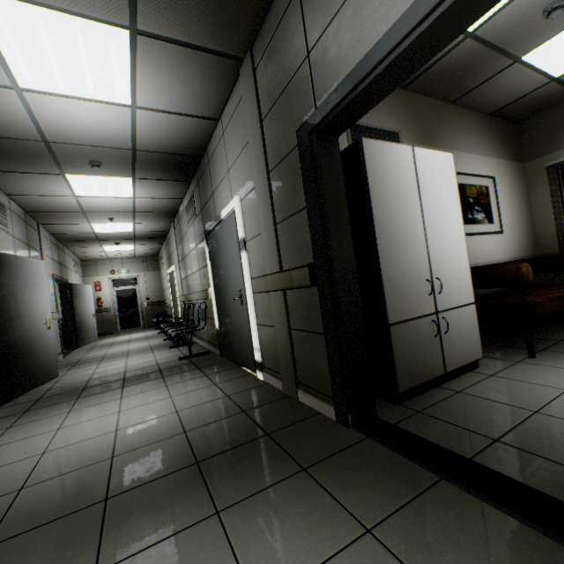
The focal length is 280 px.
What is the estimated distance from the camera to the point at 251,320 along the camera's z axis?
3.38 metres

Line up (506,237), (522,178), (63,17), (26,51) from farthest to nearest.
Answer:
(522,178) → (506,237) → (26,51) → (63,17)

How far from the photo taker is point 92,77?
8.90 ft

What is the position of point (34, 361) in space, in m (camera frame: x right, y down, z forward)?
(-3.78, 1.22, 4.31)

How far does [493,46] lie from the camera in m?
3.04

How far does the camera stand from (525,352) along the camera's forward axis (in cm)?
302

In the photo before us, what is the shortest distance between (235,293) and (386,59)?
294 cm

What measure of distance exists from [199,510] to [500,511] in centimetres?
134

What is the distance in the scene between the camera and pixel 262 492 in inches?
57.7

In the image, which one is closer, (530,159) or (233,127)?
(233,127)

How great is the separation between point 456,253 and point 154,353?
579 cm

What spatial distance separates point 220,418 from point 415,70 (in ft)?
9.01

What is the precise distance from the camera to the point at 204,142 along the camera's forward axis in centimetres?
412

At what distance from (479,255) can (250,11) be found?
13.1 feet

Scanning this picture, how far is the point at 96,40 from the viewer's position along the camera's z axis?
7.71ft

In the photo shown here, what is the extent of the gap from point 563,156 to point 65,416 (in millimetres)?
7725

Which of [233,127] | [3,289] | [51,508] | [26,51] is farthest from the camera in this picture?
[3,289]

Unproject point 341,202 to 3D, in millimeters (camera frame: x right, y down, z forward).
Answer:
(426, -571, 2018)

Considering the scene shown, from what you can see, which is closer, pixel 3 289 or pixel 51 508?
pixel 51 508

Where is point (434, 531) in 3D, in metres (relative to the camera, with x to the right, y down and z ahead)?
(0.61, 0.99, 1.12)

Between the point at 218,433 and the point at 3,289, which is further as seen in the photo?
the point at 3,289

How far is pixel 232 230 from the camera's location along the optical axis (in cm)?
363

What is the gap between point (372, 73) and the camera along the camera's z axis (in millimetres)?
1485
